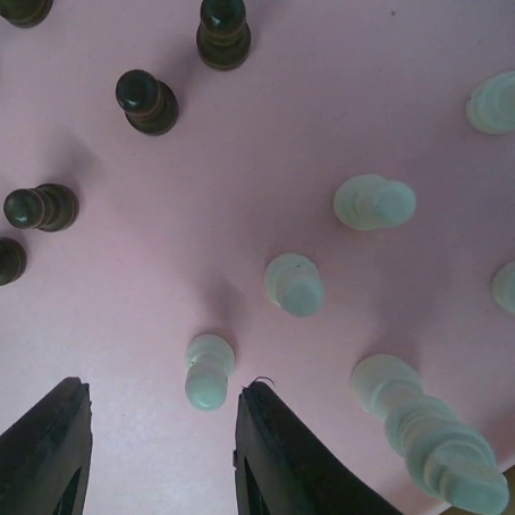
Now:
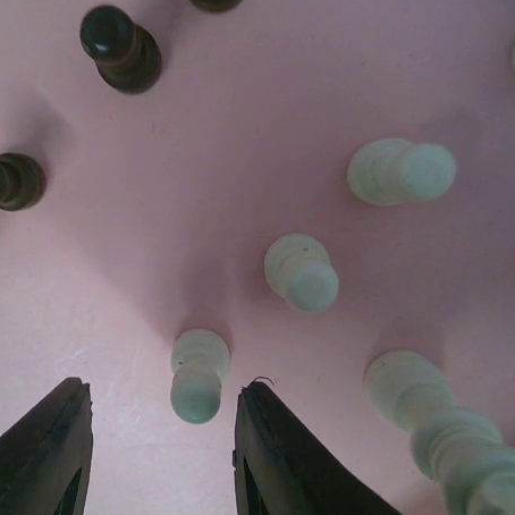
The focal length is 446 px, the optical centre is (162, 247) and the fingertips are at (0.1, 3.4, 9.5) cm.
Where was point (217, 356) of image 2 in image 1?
[225, 357]
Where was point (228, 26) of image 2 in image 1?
[234, 82]
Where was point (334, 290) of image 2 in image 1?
[321, 300]
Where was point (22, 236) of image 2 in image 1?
[56, 253]
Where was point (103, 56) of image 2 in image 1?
[134, 109]
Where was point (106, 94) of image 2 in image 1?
[131, 136]
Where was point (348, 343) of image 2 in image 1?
[336, 346]
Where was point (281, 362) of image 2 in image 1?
[279, 363]
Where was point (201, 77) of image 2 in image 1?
[211, 123]
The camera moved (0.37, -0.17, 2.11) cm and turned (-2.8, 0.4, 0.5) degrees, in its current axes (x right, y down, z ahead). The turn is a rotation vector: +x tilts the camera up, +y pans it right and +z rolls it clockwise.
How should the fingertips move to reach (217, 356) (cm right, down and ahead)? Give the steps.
In image 1: (225, 357)
Lens distortion: small
Without the rotation = (225, 357) rotated by (2.8, -0.4, -0.5) degrees = (222, 334)
Shift in y = 334 - 356 = -22 px
Pixels from centre = 334 - 247 = 87 px
Depth = (focal length * move down - pixels from centre * move ahead) / shift = (446 * (-0.17) - 87 * 2.11) / (-22) = (-75.82 - 183.57) / (-22) = -259.39 / (-22) = 11.8 cm
Right of the camera = (x - centre x) * depth / focal length = (217 - 162) * 11.8 / 446 = 1.5 cm
Down from the camera = (y - centre y) * depth / focal length = (356 - 247) * 11.8 / 446 = 2.9 cm
From the fingertips = (right, down, depth) - fingertips = (1.5, 2.9, 11.8) - (0.1, 3.4, 9.5) = (1.4, -0.5, 2.3) cm
Between the fingers? no
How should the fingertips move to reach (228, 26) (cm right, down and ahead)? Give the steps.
In image 1: (234, 82)
Lens distortion: small
Without the rotation = (234, 82) rotated by (2.8, -0.4, -0.5) degrees = (231, 56)
Shift in y = 56 - 26 = 30 px
Pixels from centre = 56 - 247 = -191 px
Depth = (focal length * move down - pixels from centre * move ahead) / shift = (446 * (-0.17) - (-191) * 2.11) / 30 = (-75.82 - (-403.01)) / 30 = 327.19 / 30 = 10.9 cm
Right of the camera = (x - centre x) * depth / focal length = (228 - 162) * 10.9 / 446 = 1.6 cm
Down from the camera = (y - centre y) * depth / focal length = (26 - 247) * 10.9 / 446 = -5.4 cm
From the fingertips = (right, down, depth) - fingertips = (1.6, -5.4, 10.9) - (0.1, 3.4, 9.5) = (1.5, -8.8, 1.4) cm
Between the fingers? no
